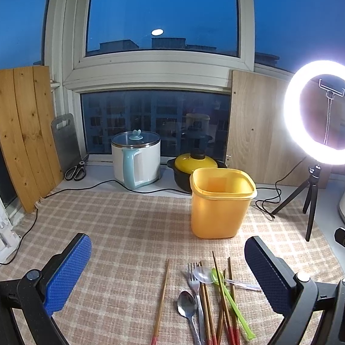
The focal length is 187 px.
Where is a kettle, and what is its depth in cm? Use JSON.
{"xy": [137, 162], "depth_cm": 56.7}
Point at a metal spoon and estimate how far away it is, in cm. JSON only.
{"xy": [187, 304], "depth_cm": 28.2}
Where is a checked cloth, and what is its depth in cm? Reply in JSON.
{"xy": [120, 234], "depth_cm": 43.8}
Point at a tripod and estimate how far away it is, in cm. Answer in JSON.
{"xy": [313, 198], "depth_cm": 38.8}
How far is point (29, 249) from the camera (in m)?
0.356
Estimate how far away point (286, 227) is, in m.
0.456
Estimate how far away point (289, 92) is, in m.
0.345
